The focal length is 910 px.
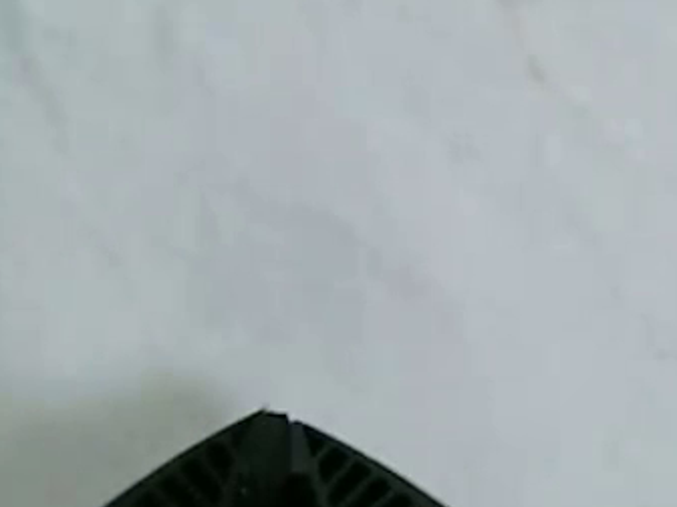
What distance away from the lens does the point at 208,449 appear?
0.117m

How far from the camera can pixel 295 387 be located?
0.140 m

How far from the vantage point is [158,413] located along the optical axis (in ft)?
0.464

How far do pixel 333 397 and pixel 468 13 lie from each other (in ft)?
0.216

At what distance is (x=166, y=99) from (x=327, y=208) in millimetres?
33

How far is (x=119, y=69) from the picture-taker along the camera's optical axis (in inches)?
6.04

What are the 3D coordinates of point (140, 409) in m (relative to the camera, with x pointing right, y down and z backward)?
(-0.031, 0.025, -0.142)

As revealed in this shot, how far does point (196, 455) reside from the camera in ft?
0.376

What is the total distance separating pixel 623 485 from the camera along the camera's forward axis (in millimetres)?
133

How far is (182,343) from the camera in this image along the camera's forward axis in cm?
14.3

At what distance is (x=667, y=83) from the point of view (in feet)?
0.476

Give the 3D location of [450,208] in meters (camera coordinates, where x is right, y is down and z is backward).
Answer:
(0.018, -0.007, -0.144)

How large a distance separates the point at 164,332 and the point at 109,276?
1.3 centimetres

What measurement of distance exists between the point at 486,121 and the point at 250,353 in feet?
0.172

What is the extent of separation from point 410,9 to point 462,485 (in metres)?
0.077

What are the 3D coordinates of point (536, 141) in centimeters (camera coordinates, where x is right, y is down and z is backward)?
(3.1, -1.8, -14.5)

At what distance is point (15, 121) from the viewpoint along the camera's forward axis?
0.503 feet
